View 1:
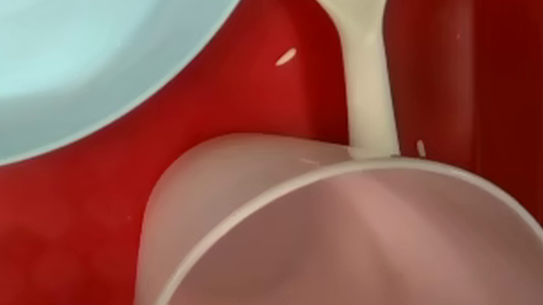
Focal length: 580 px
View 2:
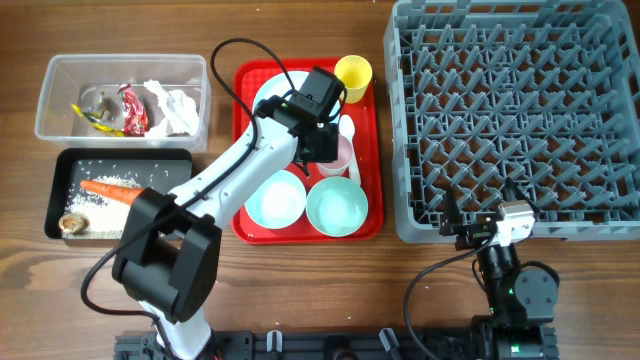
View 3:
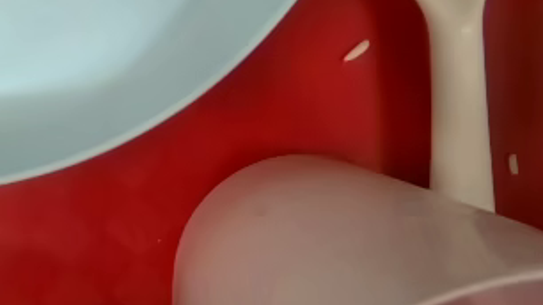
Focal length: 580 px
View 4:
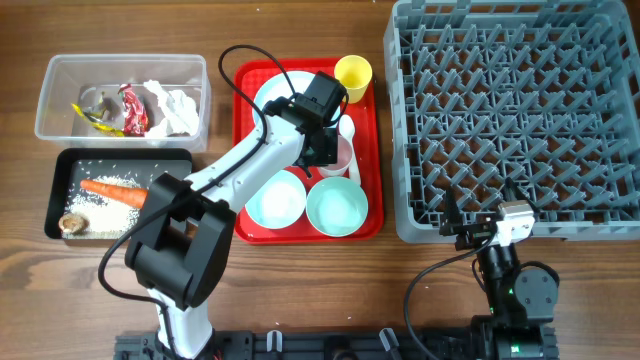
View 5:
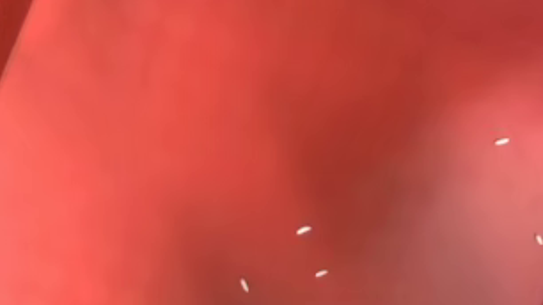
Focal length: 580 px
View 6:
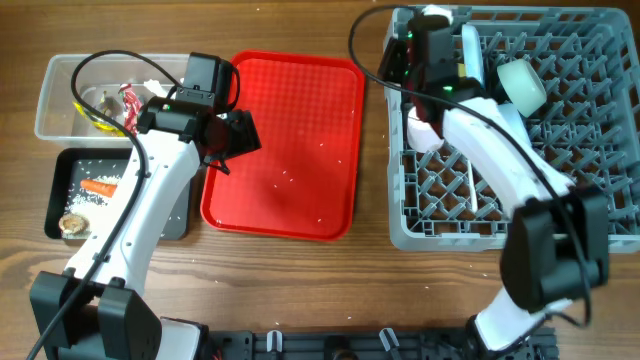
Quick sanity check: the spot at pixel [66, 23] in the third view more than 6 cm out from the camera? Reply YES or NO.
YES.
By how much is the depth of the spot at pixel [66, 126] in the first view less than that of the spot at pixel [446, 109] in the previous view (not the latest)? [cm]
12.9 cm.
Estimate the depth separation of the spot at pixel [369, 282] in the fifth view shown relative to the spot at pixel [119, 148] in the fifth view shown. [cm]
4.3 cm.
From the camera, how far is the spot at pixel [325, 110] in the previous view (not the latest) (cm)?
25.0 cm.
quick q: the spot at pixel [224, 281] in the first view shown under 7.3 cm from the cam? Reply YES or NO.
NO.
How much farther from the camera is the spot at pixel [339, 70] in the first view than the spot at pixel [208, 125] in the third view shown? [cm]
4.0 cm.
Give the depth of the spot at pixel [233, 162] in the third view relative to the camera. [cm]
13.7 cm.
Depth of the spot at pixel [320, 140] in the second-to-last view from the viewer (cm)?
25.2 cm.
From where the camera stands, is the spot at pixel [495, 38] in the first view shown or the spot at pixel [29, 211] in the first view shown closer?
The spot at pixel [29, 211] in the first view shown.
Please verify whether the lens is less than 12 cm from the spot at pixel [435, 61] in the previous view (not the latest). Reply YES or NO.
NO.
